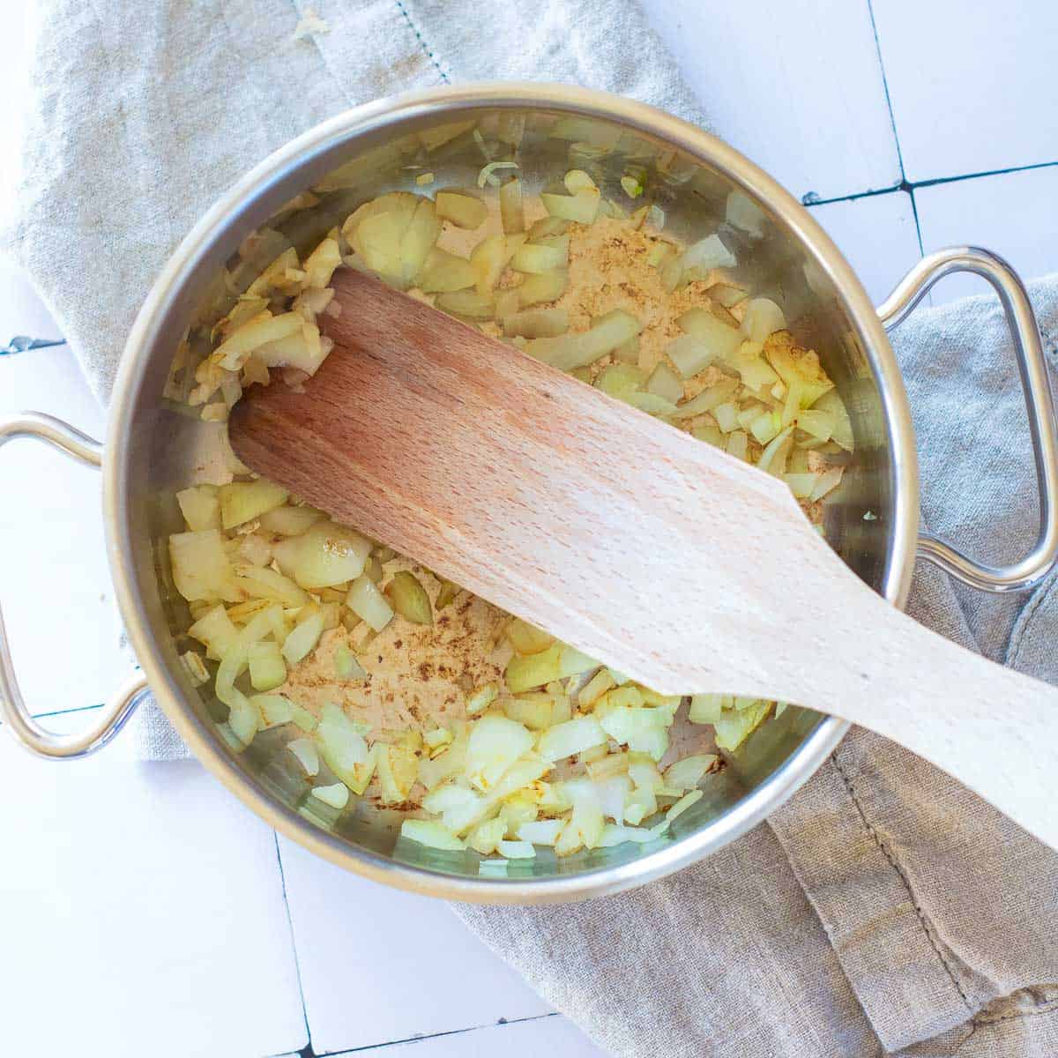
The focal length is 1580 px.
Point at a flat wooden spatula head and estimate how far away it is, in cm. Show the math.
Location: (535, 494)
Edge pixels: (256, 388), (819, 617)
Apparent span = sqrt((819 - 256)^2 + (617 - 388)^2) = 608 px
Physical span ≈ 14.1 cm
Distance from the camera = focal length * physical span / apparent span = 1580 * 14.1 / 608 = 36.6 cm
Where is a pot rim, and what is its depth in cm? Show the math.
Location: (395, 120)
Edge pixels: (439, 894), (547, 88)
Apparent span = sqrt((547 - 439)^2 + (894 - 88)^2) = 813 px
Physical span ≈ 17.7 cm
Distance from the camera = focal length * physical span / apparent span = 1580 * 17.7 / 813 = 34.4 cm
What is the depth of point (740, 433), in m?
0.400
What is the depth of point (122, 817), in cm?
41.1
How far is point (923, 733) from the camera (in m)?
0.327
